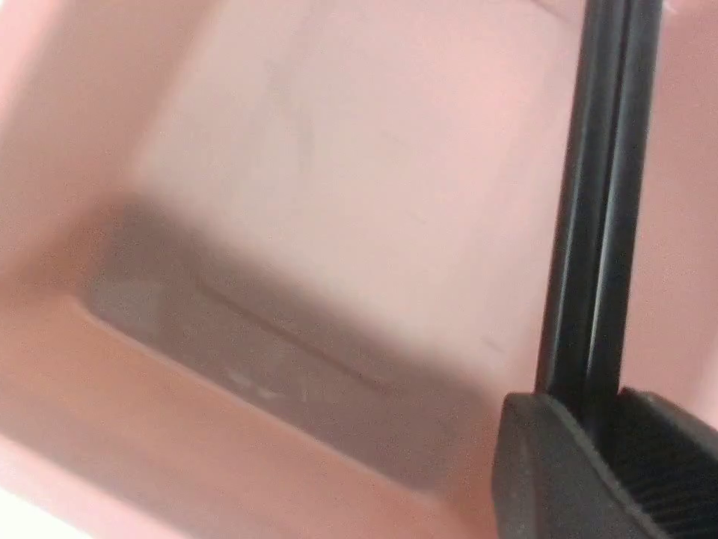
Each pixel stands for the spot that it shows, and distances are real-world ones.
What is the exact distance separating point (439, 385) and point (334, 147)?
10.8 cm

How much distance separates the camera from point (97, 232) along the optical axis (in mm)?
250

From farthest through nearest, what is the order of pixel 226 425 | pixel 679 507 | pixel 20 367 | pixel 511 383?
1. pixel 511 383
2. pixel 226 425
3. pixel 20 367
4. pixel 679 507

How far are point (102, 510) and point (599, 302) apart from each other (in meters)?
0.133

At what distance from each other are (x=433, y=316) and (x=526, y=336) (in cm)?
4.2

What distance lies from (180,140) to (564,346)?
19.3 cm

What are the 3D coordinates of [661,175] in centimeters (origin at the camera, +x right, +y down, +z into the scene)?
(11.8, -3.7, 27.3)

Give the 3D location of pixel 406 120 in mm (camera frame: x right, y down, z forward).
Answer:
(20, -62, 284)

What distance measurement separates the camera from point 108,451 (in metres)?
0.188

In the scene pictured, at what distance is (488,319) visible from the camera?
28.8cm

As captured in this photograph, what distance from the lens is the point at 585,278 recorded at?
111 millimetres

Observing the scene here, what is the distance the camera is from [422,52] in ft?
0.938

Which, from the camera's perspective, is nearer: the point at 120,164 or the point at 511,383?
the point at 120,164

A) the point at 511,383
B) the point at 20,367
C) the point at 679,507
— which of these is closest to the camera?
the point at 679,507

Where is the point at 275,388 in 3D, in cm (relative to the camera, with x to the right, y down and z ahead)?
(-3.3, 4.8, 26.8)

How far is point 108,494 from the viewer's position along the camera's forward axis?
6.79 inches

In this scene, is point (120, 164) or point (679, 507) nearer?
point (679, 507)

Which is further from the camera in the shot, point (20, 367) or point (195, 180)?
point (195, 180)

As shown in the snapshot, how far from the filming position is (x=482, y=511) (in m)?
0.283

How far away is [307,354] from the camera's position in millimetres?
271

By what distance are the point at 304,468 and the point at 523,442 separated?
16.5cm

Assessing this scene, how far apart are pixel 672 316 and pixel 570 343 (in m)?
0.141

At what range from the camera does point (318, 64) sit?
0.276 meters
